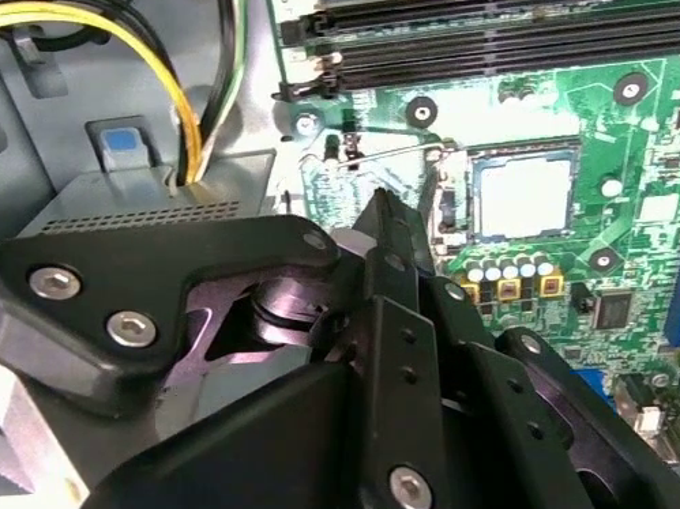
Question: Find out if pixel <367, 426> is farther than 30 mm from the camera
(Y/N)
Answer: Y

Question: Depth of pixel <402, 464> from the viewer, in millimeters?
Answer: 67 mm

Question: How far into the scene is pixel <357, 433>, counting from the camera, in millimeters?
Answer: 72 mm

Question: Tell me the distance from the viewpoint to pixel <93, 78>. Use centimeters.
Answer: 20.8 cm

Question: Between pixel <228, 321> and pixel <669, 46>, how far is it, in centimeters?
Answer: 17.2 cm

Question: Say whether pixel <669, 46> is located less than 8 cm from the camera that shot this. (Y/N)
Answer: N

